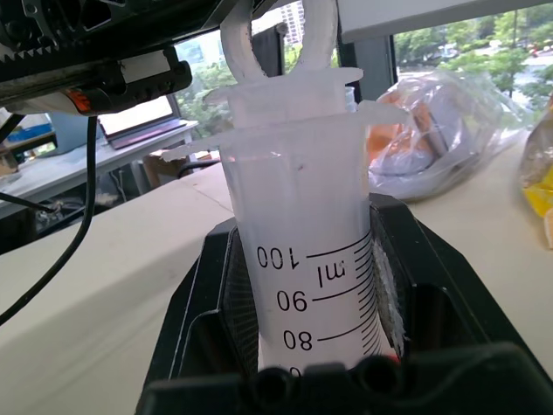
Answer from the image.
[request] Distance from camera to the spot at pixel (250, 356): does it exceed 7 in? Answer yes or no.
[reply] No.
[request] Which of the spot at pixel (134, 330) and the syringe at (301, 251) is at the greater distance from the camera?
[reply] The spot at pixel (134, 330).
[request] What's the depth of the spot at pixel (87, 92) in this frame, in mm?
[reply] Around 101 mm.
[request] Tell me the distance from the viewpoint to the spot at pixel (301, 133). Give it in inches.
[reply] Around 2.7 in.
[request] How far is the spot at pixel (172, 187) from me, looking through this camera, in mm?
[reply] Around 575 mm.
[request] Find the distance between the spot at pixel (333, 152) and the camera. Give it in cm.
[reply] Around 7.1 cm.
